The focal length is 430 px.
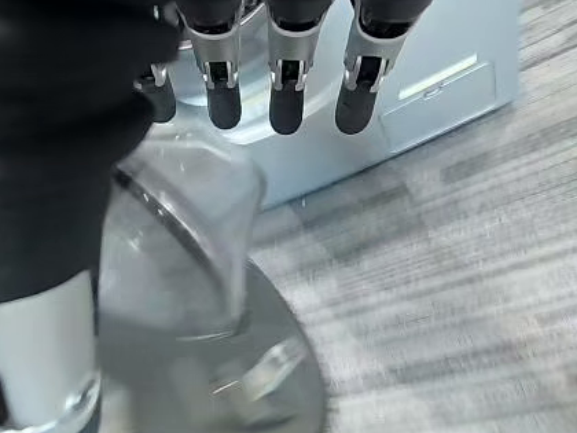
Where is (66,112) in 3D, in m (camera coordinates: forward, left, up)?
(0.051, 0.027, 0.013)

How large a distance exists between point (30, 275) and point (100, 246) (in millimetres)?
11

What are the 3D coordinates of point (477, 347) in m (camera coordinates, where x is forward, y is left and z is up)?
(0.535, -0.223, -0.156)

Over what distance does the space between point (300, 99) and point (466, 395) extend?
475 mm

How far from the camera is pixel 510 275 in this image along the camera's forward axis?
54.2 centimetres

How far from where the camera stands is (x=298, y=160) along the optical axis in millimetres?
544

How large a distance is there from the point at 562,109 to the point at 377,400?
0.43 m

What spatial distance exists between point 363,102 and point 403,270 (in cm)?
40.2

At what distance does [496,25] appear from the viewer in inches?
16.71

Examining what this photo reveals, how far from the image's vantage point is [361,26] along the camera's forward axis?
0.17m

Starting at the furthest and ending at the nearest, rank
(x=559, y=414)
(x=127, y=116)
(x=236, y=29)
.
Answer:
(x=559, y=414)
(x=236, y=29)
(x=127, y=116)

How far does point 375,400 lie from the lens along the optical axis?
1.851 ft

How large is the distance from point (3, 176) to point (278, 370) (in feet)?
0.51

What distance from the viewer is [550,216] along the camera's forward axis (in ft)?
1.78

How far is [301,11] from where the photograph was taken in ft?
0.47

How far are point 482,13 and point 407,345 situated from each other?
381 millimetres

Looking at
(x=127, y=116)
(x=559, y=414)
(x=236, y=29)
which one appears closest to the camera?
(x=127, y=116)

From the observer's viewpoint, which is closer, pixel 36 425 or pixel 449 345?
pixel 36 425

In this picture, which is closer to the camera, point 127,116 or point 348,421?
point 127,116

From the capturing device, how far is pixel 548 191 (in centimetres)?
55.2

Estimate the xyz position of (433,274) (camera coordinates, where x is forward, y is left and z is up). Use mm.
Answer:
(577, -186, -75)

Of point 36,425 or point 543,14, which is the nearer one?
point 36,425

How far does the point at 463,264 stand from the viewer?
0.57 metres
